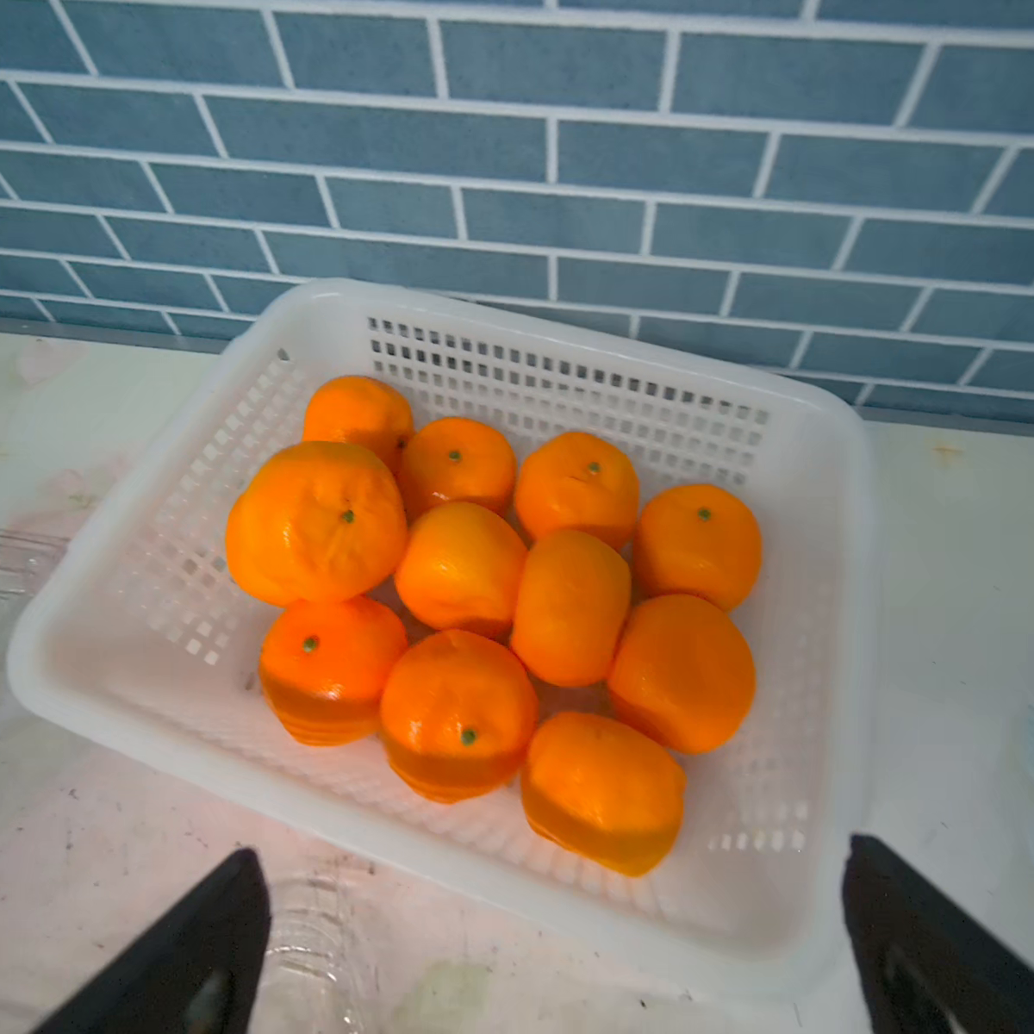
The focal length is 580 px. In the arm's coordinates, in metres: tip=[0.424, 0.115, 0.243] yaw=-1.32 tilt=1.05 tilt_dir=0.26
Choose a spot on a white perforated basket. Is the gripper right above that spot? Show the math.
White perforated basket: at (563, 375)
Where the gripper would land: (548, 907)
Gap right in the picture ≈ 0.012 m
Gap up in the picture ≈ 0.260 m
Picture right, in the arm's axes = (cos(yaw), sin(yaw)) = (cos(-1.32), sin(-1.32)) = (0.248, -0.969)
Picture up, in the arm's axes = (-sin(yaw), cos(yaw)) = (0.969, 0.248)
Move = gap right * picture right + gap up * picture up = 0.012 * (0.248, -0.969) + 0.260 * (0.969, 0.248) = (0.255, 0.053) m
New position = tip + move = (0.424, 0.115) + (0.255, 0.053) = (0.679, 0.168) m
Length of the move = sqrt(0.255^2 + 0.053^2) = 0.260 m
Lined up (within 0.02 m)? 0.260 >= 0.02, so no
